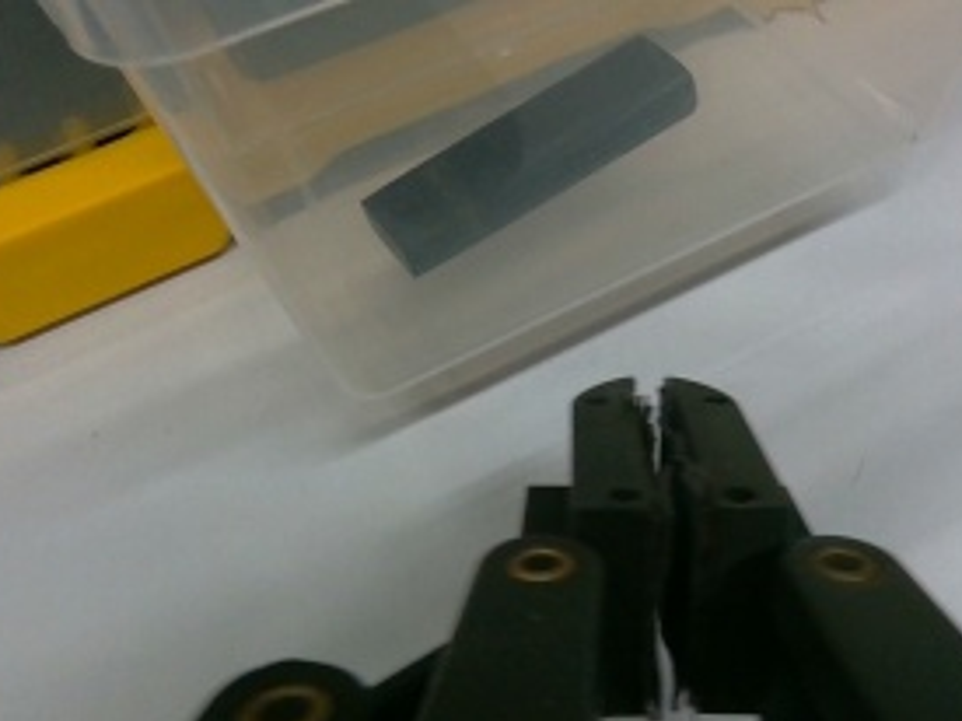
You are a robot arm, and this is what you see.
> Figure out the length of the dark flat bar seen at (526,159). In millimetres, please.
61 mm.
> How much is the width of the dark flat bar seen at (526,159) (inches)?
0.6 in.
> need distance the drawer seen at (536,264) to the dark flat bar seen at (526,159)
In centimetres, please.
3.0 cm.
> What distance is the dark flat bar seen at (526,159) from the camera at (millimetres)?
132 mm.
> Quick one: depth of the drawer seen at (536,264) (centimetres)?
15.8 cm.
